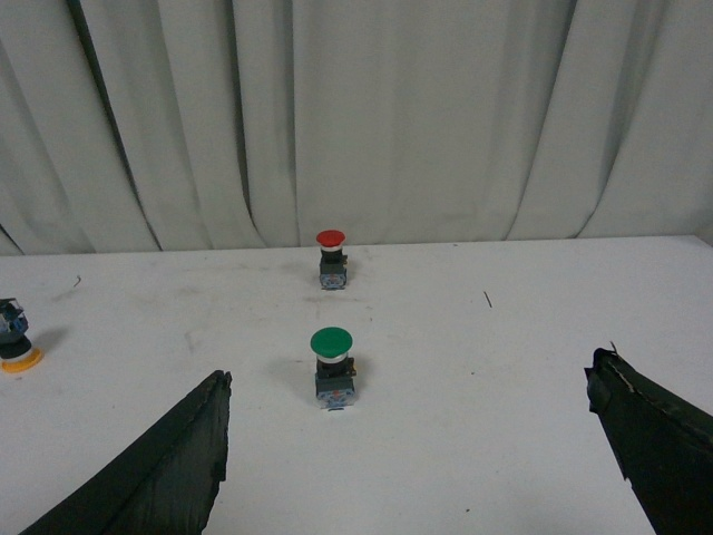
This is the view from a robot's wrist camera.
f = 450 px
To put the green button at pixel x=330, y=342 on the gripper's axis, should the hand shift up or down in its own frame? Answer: down
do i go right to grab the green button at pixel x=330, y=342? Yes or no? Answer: no
